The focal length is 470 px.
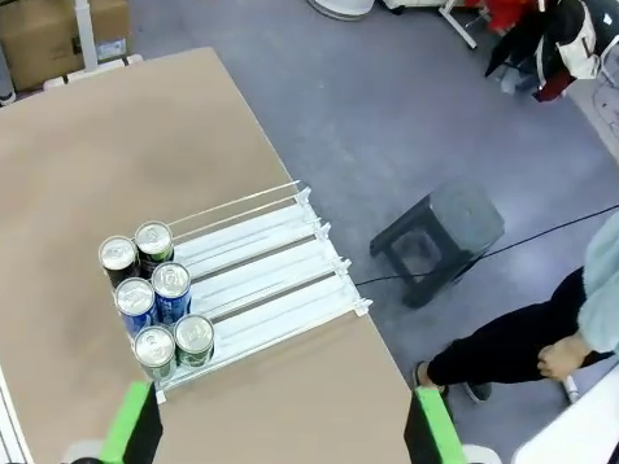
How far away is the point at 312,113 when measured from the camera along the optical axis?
2.149 metres

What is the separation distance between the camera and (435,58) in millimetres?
2605

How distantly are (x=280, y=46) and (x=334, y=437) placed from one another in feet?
6.864

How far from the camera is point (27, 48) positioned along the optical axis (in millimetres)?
1643

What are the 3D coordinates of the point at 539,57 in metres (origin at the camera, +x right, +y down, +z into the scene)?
(1.329, -1.017, 2.348)

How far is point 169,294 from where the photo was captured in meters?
0.575

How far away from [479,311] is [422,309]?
290 millimetres

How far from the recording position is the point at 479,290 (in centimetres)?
197.5

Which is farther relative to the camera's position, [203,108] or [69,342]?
[203,108]

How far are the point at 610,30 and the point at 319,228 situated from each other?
2.154 m

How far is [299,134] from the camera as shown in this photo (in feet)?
6.815

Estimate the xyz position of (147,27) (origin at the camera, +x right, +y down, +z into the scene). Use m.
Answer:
(-0.819, -1.076, 2.169)

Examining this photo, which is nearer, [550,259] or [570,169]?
[550,259]

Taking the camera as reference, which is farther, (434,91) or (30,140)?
(434,91)

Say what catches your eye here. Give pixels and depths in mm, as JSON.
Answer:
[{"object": "dark stool", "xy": [439, 236], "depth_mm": 1561}, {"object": "dispenser", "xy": [264, 268], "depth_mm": 773}]

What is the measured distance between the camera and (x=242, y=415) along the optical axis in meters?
0.660

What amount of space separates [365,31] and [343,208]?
123.0 centimetres

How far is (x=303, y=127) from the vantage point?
6.880 ft
